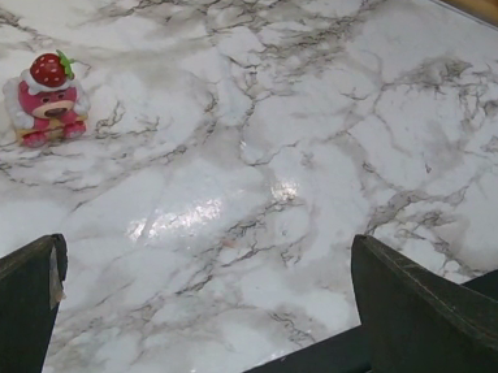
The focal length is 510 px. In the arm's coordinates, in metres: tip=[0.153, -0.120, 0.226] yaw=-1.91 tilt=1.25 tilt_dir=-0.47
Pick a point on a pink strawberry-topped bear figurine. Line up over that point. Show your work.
Pink strawberry-topped bear figurine: pixel (47, 103)
Going straight down, the gripper lands at: (103, 317)
Error right in the picture ~ -0.053 m
Error up in the picture ~ 0.126 m
Picture right, in the arm's axes = (cos(yaw), sin(yaw)) = (cos(-1.91), sin(-1.91)) = (-0.333, -0.943)
Picture up, in the arm's axes = (-sin(yaw), cos(yaw)) = (0.943, -0.333)
Move = error right * picture right + error up * picture up = -0.053 * (-0.333, -0.943) + 0.126 * (0.943, -0.333) = (0.136, 0.008) m
Goal = tip + move = (0.153, -0.120) + (0.136, 0.008) = (0.289, -0.112) m
Length of the move = sqrt(0.136**2 + 0.008**2) = 0.136 m
Already lined up (within 0.02 m)? 0.136 >= 0.02, so no
